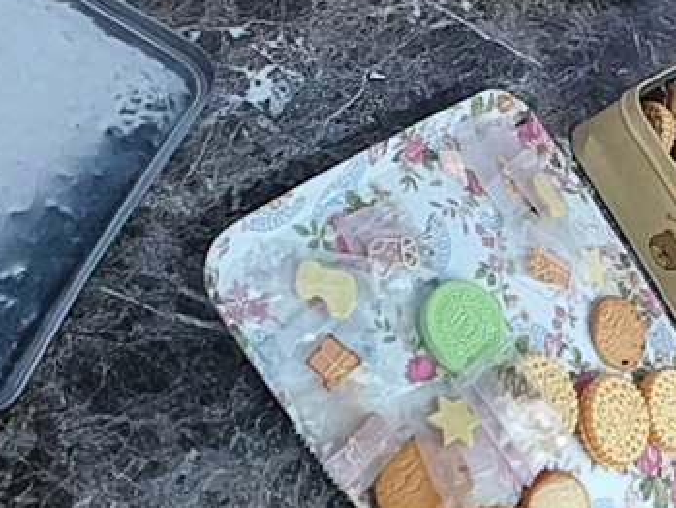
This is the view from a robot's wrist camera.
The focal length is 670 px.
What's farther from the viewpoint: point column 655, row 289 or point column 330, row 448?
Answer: point column 655, row 289
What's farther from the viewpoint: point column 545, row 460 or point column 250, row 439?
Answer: point column 545, row 460
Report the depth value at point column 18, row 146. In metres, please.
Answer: ~0.249 m
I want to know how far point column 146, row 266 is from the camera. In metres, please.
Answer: ~0.258 m
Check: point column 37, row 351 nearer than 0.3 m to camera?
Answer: yes
